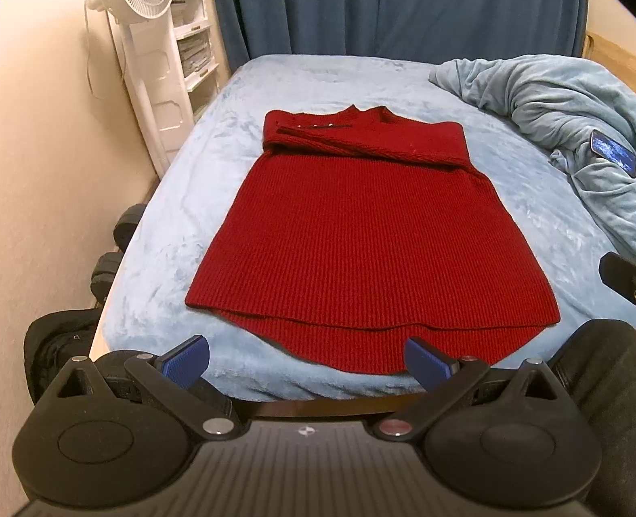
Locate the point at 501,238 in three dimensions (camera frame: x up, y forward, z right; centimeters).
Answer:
(3.4, 43.4, 30.7)

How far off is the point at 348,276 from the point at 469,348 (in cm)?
18.1

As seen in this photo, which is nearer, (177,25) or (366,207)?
(366,207)

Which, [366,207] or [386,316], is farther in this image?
[366,207]

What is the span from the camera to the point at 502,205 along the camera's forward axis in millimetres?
495

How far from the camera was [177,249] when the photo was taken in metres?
0.42

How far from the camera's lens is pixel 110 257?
0.77 m

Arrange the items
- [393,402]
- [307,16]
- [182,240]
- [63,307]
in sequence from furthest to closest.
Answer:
[307,16], [63,307], [182,240], [393,402]

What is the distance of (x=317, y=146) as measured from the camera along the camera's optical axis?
567 millimetres

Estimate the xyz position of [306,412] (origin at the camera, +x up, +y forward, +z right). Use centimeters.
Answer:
(-18.7, 33.2, -1.3)

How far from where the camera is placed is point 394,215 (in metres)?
0.46

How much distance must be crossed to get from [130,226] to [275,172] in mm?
662

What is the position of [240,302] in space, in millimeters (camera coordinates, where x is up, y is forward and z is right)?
(-52, 343, -91)

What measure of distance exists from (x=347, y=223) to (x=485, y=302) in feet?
0.76

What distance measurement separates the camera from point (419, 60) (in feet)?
4.15

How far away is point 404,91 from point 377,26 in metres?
0.61

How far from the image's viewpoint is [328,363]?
12.35 inches

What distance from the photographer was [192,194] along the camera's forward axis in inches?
20.34

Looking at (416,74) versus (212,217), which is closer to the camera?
(212,217)

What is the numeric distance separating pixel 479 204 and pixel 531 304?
0.709ft

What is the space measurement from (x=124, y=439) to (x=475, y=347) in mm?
373

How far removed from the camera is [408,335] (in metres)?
0.33

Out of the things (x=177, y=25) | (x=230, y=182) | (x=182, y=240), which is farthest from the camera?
(x=177, y=25)
